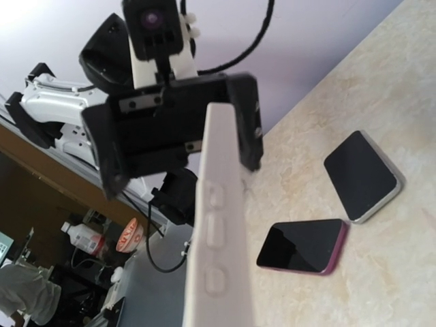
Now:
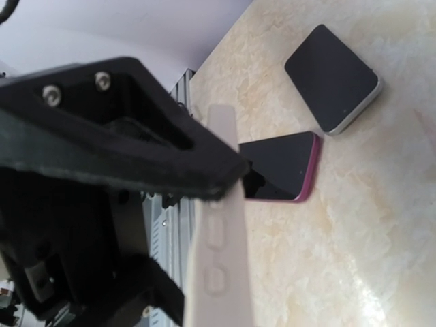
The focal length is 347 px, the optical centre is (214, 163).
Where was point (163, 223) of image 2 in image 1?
hidden
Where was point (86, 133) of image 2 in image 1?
moved
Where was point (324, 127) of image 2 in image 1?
[350, 216]
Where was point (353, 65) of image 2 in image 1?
[379, 168]
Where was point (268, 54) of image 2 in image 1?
[311, 149]
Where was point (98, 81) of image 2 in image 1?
moved
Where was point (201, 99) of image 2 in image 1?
[247, 179]
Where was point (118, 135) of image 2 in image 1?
moved
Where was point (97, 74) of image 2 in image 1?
moved
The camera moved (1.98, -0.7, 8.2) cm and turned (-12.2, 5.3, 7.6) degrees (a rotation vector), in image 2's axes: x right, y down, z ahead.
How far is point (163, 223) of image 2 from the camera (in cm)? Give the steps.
Match in image 1: hidden, so can't triangulate
Depth by eye: about 53.8 cm
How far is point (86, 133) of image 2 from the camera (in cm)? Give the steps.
Match in image 1: it moved, so can't triangulate
Depth by eye: about 8.9 cm
